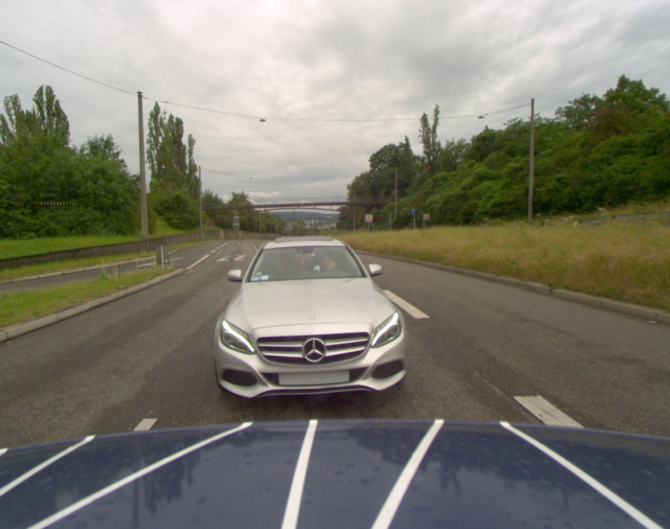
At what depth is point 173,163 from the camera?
69.2 metres

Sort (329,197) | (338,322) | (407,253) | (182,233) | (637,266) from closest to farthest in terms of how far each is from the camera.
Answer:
(338,322) → (637,266) → (407,253) → (182,233) → (329,197)

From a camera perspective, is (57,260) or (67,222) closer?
(57,260)

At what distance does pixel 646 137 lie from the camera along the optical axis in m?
28.1

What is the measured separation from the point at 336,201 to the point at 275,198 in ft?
41.0

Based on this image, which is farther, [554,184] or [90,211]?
[554,184]

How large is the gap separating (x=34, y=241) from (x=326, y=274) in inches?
989

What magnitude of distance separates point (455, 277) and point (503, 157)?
47.8 m

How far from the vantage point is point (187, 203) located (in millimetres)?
48006

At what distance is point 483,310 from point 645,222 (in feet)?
16.4

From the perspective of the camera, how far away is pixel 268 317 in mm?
3531

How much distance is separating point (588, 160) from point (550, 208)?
507 centimetres

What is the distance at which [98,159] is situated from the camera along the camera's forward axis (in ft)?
93.4

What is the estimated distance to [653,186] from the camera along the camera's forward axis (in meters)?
24.3

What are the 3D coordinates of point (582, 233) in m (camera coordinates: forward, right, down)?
(12.11, 7.72, -1.02)

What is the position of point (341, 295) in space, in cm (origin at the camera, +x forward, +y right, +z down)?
(426, 6, 33)

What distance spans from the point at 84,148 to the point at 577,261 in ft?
137

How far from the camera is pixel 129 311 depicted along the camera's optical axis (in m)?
8.23

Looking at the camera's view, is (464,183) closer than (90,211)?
No

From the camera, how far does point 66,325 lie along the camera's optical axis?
7.01 m

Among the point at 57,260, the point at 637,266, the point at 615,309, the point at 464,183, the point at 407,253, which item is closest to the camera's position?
the point at 615,309

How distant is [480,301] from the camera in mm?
8341

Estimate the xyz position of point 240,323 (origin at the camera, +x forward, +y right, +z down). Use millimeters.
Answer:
(3558, -909, 554)
